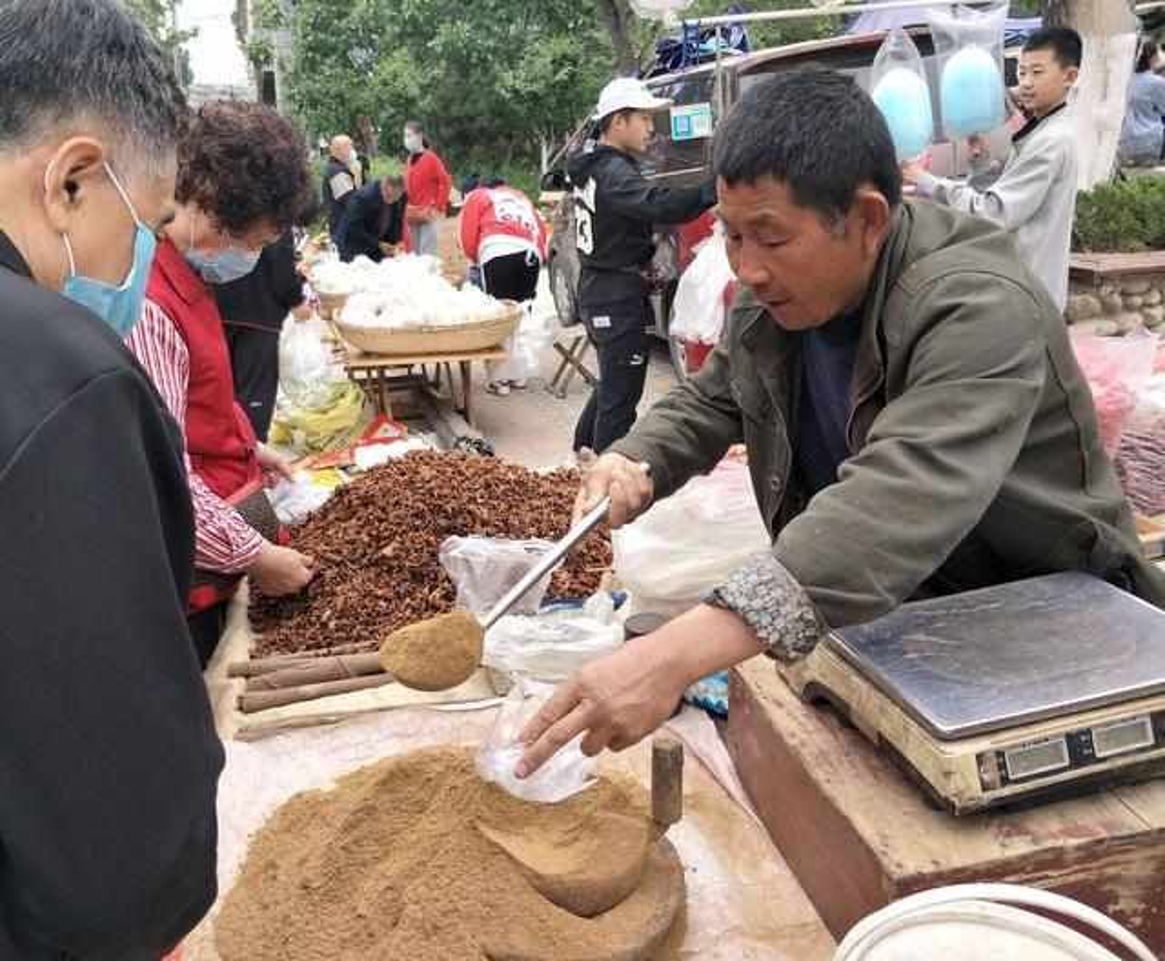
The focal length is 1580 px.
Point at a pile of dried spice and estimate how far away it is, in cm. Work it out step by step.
Pixel: (408, 541)
Edges: (252, 610), (576, 486)
Apparent size = sqrt((576 - 252)**2 + (610 - 486)**2) = 347 px
True size ~ 65.1 cm
Distance = focal length * true size / apparent size = 1580 * 65.1 / 347 = 296.4 cm
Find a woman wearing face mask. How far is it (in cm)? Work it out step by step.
Pixel: (193, 346)
Edges: (204, 657), (226, 101)
Apparent size = sqrt((226 - 204)**2 + (657 - 101)**2) = 556 px
True size ~ 91.6 cm
Distance = focal length * true size / apparent size = 1580 * 91.6 / 556 = 260.3 cm
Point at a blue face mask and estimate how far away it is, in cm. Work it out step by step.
Pixel: (124, 293)
Edges: (106, 323), (128, 195)
Apparent size = sqrt((128 - 106)**2 + (323 - 195)**2) = 130 px
True size ~ 14.1 cm
Distance = focal length * true size / apparent size = 1580 * 14.1 / 130 = 171.4 cm
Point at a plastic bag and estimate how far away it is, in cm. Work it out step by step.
Pixel: (690, 541)
Edges: (630, 592), (750, 488)
Apparent size = sqrt((750 - 630)**2 + (592 - 488)**2) = 159 px
True size ~ 26.3 cm
Distance = focal length * true size / apparent size = 1580 * 26.3 / 159 = 261.3 cm
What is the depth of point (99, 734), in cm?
147.7
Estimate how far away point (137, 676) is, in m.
1.490
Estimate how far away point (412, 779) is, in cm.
206.8
